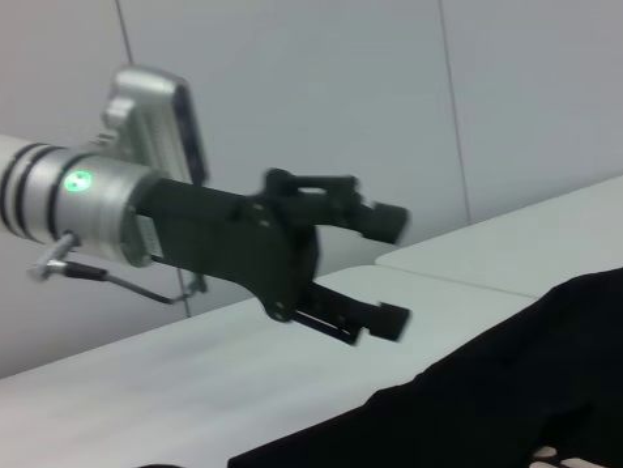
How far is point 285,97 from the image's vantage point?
35.70 inches

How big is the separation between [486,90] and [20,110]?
56.7 centimetres

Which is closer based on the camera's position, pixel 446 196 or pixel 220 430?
pixel 220 430

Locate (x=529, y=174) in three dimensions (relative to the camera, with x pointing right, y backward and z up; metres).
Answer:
(0.295, -1.072, 0.081)

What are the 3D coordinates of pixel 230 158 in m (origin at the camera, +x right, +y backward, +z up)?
(-0.091, -0.889, 0.085)

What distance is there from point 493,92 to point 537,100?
0.074 metres

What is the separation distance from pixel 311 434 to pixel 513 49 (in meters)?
0.708

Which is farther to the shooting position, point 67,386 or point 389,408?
point 67,386

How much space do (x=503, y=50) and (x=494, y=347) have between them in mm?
569

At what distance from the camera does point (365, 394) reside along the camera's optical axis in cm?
55.1

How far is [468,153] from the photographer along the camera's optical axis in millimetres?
1025

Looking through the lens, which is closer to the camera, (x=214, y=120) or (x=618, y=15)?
(x=214, y=120)

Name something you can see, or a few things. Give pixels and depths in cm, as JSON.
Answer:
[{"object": "pale wall", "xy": [414, 59], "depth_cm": 97.1}, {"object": "shirt", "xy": [517, 437], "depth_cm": 43.9}]

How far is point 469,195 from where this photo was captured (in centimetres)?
103.5

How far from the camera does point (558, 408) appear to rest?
1.518 feet

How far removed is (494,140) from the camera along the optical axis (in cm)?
103.9

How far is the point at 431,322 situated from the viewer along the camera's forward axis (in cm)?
67.3

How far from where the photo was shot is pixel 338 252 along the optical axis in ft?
3.160
